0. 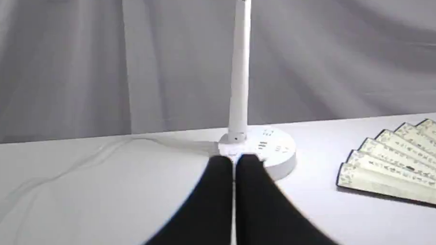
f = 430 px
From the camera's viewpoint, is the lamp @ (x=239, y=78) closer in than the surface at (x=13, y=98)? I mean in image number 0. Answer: Yes
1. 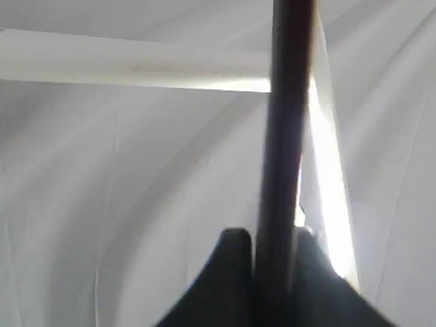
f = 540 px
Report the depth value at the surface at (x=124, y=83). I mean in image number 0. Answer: Approximately 1.63m
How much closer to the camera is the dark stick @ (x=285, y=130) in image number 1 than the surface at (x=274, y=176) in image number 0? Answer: 0.66m
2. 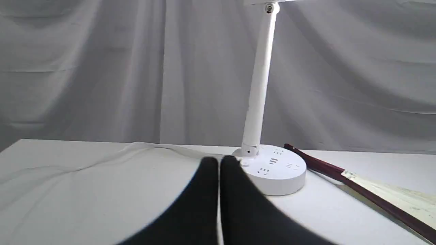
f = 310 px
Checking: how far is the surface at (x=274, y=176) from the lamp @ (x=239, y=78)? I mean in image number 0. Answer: Approximately 0.18m
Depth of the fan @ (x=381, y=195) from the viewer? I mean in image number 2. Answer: Approximately 0.54m
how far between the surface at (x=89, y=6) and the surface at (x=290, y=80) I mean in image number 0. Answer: Approximately 0.81m
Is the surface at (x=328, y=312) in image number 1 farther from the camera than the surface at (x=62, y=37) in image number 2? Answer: No
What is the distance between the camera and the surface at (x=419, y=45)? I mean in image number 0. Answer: Approximately 1.70m
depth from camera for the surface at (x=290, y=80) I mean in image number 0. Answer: Approximately 1.72m
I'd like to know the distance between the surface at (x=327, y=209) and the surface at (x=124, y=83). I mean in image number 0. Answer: Approximately 1.12m
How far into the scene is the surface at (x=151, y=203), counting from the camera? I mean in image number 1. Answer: Approximately 1.40m
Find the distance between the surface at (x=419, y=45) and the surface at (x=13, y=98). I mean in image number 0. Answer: Approximately 1.59m
